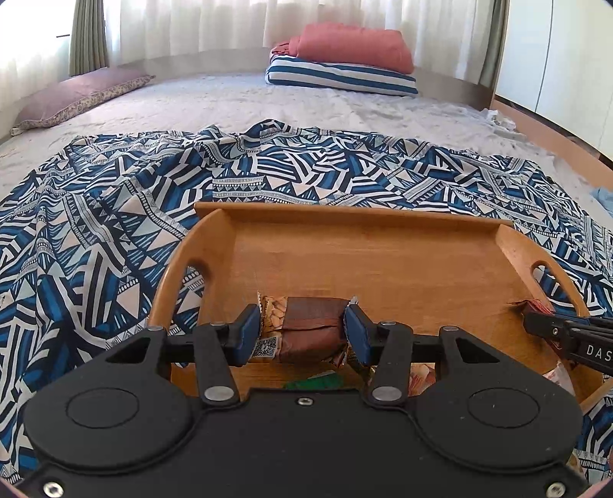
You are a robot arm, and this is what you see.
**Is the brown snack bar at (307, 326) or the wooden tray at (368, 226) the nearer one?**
That's the brown snack bar.

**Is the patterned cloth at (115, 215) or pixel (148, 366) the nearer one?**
That's pixel (148, 366).

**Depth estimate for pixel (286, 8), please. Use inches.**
It's about 42.8in away.

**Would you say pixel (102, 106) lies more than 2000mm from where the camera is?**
No.

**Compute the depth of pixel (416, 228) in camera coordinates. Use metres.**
It's roughly 0.289m from the lens.

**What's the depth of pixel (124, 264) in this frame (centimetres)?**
About 21.9cm.

